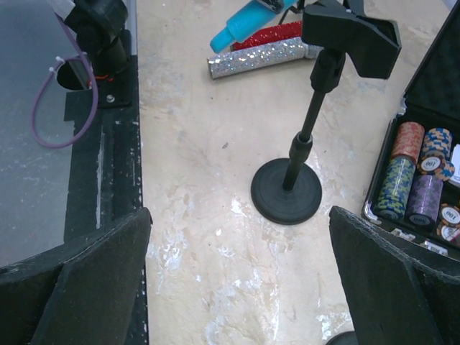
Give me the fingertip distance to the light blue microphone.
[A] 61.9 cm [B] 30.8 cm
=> [B]
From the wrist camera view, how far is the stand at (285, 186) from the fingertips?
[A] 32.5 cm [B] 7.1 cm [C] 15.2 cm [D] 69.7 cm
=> [A]
